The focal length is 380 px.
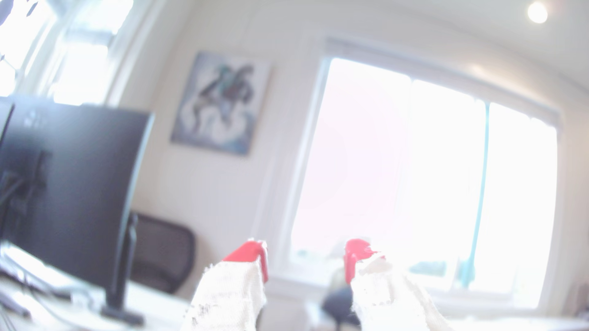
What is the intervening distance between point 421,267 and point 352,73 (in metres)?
1.23

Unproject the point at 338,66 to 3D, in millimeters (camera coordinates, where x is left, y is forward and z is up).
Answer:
(-178, 2246, 656)

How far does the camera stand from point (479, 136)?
2195mm

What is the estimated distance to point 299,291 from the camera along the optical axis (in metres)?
1.98

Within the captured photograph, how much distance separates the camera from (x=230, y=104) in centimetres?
212.2

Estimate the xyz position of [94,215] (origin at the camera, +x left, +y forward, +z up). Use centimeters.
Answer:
(38.0, 56.5, -7.5)

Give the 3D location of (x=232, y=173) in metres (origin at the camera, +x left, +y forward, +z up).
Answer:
(0.420, 2.055, -0.003)

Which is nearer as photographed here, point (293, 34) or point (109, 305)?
point (109, 305)

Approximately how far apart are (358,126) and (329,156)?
0.25 m

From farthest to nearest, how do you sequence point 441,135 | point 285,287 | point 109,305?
point 441,135, point 285,287, point 109,305

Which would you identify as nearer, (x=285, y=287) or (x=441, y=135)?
(x=285, y=287)

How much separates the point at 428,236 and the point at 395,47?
118.5 centimetres

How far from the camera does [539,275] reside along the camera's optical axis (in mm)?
2034

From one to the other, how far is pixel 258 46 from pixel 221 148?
67.8 cm

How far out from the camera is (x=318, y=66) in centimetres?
218.6

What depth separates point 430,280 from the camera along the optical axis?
2049 millimetres

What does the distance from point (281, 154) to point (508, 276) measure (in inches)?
64.09

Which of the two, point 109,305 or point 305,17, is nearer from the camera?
point 109,305

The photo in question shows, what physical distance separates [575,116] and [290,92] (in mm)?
2191

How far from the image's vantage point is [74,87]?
1947mm

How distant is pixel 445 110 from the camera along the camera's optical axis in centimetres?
222.1

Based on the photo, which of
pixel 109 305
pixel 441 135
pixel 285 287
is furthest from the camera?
pixel 441 135

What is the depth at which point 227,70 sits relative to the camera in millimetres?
2160
